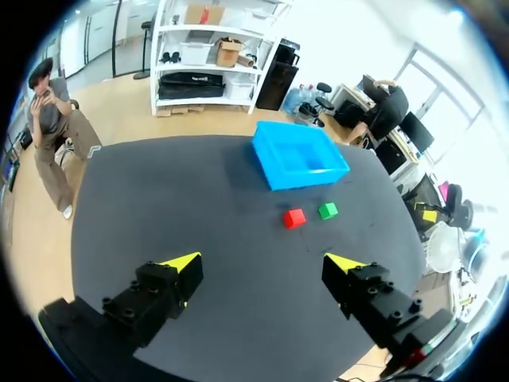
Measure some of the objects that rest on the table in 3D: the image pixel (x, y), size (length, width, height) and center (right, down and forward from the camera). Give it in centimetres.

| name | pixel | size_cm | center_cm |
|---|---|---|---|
| red cube | [293, 219] | [3.4, 3.2, 2.7] | [7.9, 5.9, 32.9] |
| green cube | [327, 211] | [3.4, 3.1, 2.9] | [17.0, 4.9, 36.6] |

